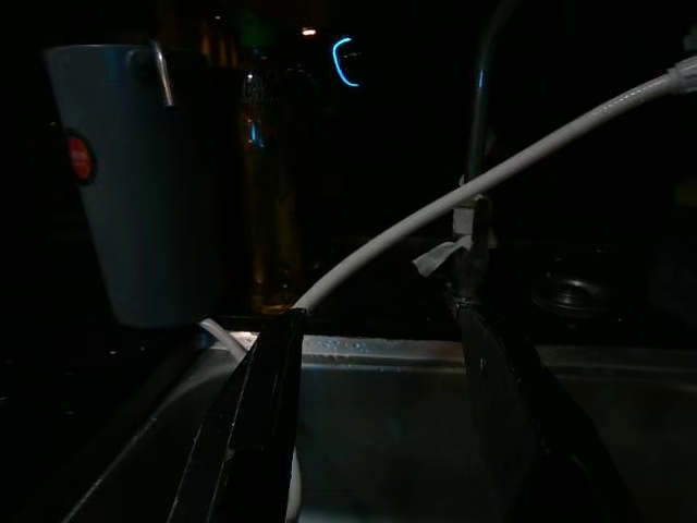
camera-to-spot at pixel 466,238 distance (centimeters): 43.6
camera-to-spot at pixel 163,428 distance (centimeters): 36.0
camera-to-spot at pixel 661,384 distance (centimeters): 36.7
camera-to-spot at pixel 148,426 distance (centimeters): 35.1
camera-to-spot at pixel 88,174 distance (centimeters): 37.4
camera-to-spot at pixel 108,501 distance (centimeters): 29.9
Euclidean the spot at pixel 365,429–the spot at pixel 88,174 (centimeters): 33.1
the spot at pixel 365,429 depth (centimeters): 39.8
